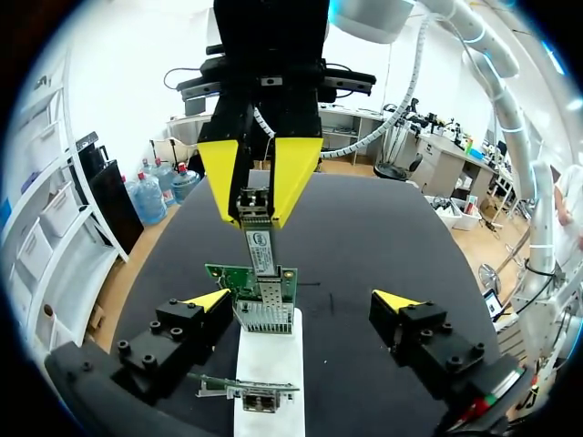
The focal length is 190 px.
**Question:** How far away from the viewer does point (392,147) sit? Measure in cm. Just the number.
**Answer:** 211.7

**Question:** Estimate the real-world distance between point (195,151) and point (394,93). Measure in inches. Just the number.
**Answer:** 108.6

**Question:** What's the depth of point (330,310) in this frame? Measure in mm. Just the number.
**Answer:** 248

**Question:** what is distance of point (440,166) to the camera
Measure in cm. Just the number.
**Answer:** 140.6

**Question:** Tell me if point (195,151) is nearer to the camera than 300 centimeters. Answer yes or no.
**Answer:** yes

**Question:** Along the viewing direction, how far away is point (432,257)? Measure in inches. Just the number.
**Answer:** 12.9

